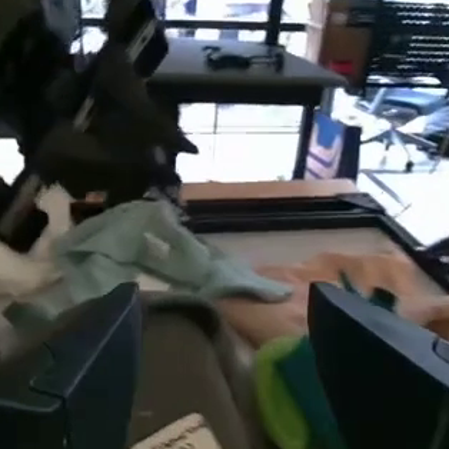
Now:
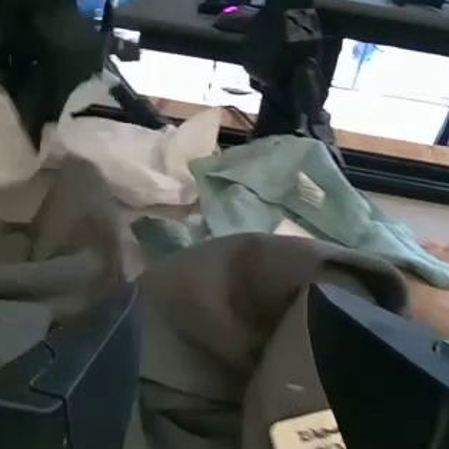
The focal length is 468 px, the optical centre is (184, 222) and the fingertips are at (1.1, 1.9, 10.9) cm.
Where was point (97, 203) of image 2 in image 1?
out of view
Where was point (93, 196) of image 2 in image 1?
out of view
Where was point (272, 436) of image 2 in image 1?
out of view
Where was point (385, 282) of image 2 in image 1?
[205, 314]
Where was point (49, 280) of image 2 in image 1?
out of view
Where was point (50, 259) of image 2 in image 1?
out of view
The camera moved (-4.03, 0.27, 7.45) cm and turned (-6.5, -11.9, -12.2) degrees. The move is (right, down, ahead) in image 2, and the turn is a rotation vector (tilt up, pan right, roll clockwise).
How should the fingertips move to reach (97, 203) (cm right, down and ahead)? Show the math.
Match in image 1: out of view, so can't triangulate
Depth by eye: about 34.6 cm
Right of the camera = (x - centre x) * depth / focal length = (97 - 184) * 34.6 / 468 = -6.4 cm
Down from the camera = (y - centre y) * depth / focal length = (203 - 222) * 34.6 / 468 = -1.4 cm
From the fingertips = (right, down, depth) - fingertips = (-6.4, -1.4, 34.6) - (1.1, 1.9, 10.9) = (-7.5, -3.3, 23.7) cm
Between the fingers? no
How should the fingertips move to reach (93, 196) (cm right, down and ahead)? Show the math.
Match in image 1: out of view, so can't triangulate
Depth by eye: about 34.7 cm
Right of the camera = (x - centre x) * depth / focal length = (93 - 184) * 34.7 / 468 = -6.7 cm
Down from the camera = (y - centre y) * depth / focal length = (196 - 222) * 34.7 / 468 = -1.9 cm
From the fingertips = (right, down, depth) - fingertips = (-6.7, -1.9, 34.7) - (1.1, 1.9, 10.9) = (-7.8, -3.8, 23.8) cm
Between the fingers? no
